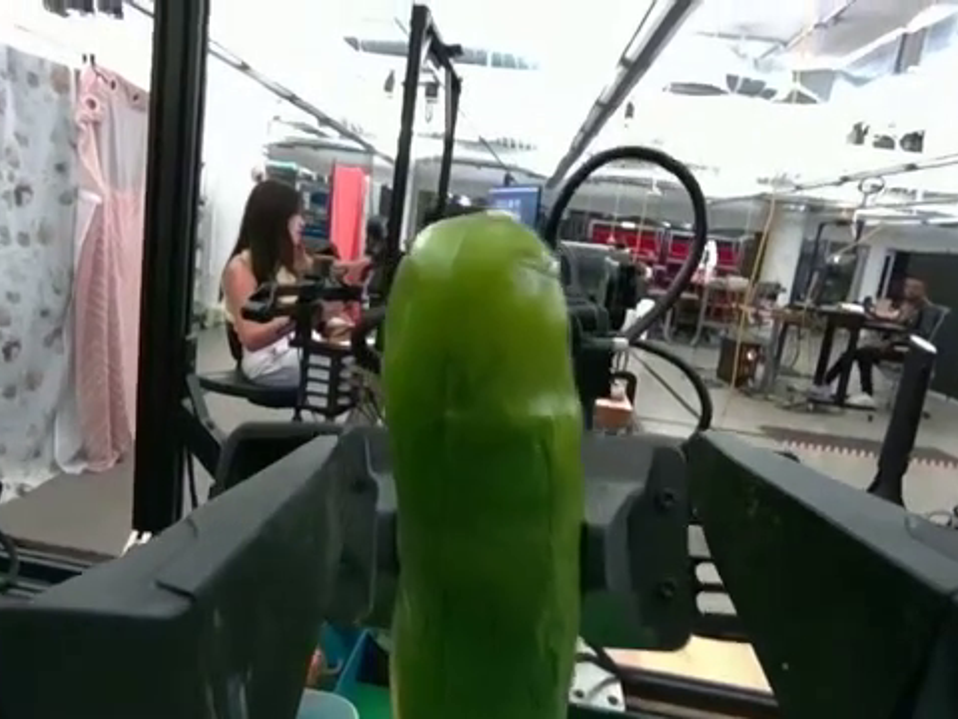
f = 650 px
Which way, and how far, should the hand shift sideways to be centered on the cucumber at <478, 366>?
6 millimetres to the left
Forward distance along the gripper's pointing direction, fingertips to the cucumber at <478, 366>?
11 millimetres
